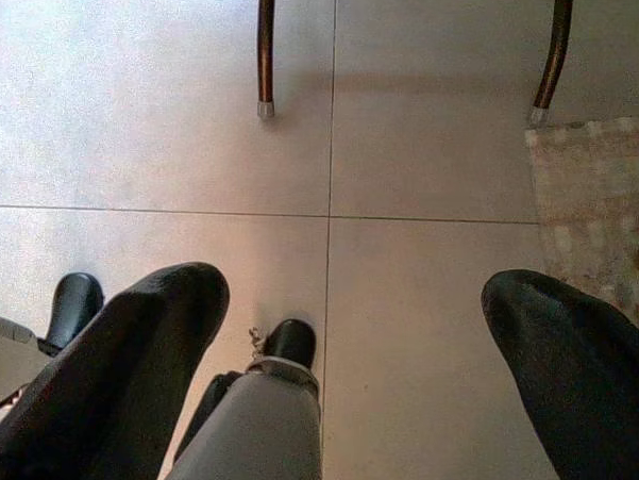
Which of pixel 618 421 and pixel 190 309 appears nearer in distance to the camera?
pixel 618 421

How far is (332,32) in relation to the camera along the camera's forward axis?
26.34 inches

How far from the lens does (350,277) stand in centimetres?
64.5

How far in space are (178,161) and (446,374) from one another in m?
0.514

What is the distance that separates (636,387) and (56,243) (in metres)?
0.735

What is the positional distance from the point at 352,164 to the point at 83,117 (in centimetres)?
42.3

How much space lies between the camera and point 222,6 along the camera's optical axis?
26.52 inches

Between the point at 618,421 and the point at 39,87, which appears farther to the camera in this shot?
the point at 39,87

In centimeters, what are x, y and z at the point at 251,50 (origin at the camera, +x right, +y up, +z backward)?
(-10.6, 29.5, -66.7)

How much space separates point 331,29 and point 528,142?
353mm

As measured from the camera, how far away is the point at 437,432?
0.632 m

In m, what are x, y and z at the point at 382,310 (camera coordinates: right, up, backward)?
(0.093, -0.105, -0.642)

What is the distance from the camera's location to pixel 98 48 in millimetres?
671

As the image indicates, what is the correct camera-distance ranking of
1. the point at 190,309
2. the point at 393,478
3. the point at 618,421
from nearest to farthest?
the point at 618,421
the point at 190,309
the point at 393,478

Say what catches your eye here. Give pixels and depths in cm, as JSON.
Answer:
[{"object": "patterned rug", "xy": [603, 219], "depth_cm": 65.9}, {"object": "table legs", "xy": [264, 51], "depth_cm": 57.0}]

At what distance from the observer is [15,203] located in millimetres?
651

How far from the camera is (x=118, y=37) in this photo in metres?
0.672

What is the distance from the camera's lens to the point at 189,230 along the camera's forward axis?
2.128 feet
